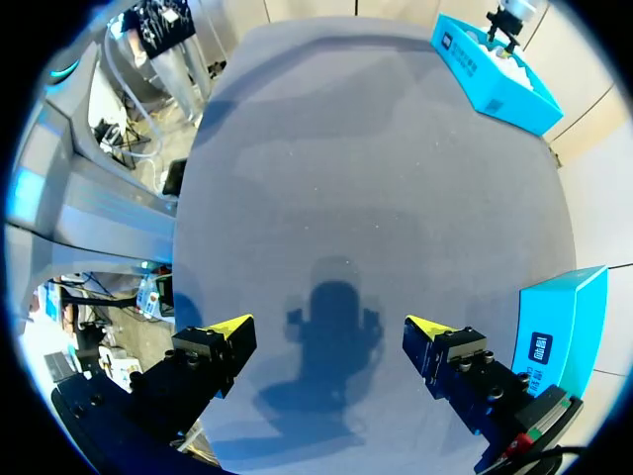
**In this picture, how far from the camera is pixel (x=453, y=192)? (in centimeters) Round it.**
About 30 centimeters

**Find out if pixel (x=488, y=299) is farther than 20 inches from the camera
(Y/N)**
N

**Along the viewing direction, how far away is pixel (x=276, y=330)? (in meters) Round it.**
About 0.28 meters

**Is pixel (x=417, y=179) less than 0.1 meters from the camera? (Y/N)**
N

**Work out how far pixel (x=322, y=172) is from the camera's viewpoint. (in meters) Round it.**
About 0.31 meters

